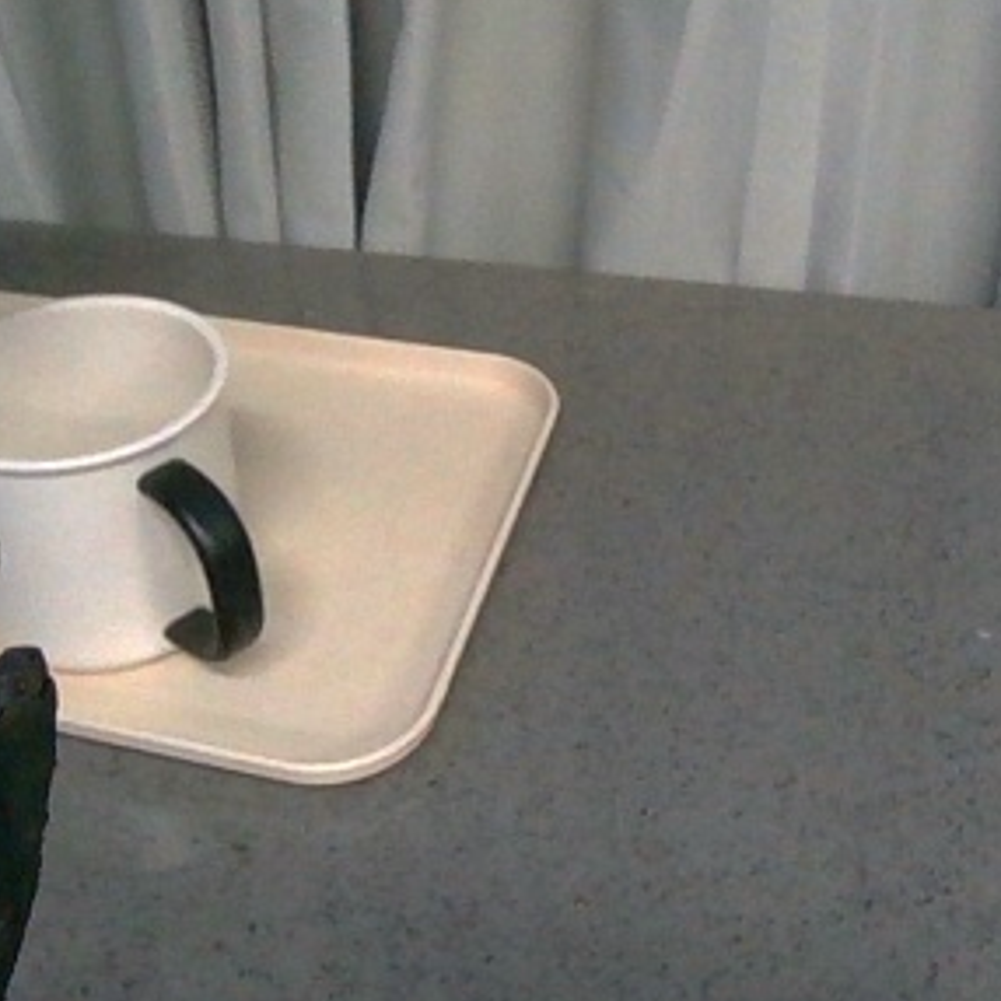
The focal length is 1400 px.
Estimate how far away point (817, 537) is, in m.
0.503
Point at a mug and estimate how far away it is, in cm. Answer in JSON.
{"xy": [71, 421], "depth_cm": 48.0}
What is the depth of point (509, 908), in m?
0.369
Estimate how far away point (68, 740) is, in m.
0.420
